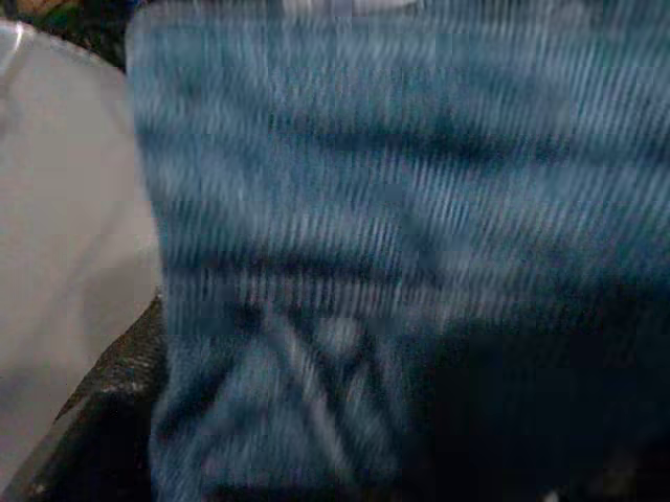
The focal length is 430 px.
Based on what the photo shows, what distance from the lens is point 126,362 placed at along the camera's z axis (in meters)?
0.062

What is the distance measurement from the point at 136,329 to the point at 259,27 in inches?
1.87

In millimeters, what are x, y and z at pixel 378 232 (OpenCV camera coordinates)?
(6, -2, 59)

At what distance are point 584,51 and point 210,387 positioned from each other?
0.068 meters

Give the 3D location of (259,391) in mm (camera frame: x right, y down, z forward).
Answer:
(-11, 20, 60)

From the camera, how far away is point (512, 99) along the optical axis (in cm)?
5.6

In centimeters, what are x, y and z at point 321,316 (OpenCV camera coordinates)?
(-0.2, 1.0, 6.1)

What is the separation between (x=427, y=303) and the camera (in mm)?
61

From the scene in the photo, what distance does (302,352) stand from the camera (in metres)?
0.061

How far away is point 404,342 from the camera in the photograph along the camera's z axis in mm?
61

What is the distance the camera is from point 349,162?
58 millimetres

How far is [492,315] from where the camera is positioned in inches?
2.38

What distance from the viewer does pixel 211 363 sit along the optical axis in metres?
0.059

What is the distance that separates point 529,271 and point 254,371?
4.1 centimetres

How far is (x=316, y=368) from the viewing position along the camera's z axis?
2.43 inches

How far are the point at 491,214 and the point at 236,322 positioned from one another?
39 mm

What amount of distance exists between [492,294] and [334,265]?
2.3 cm
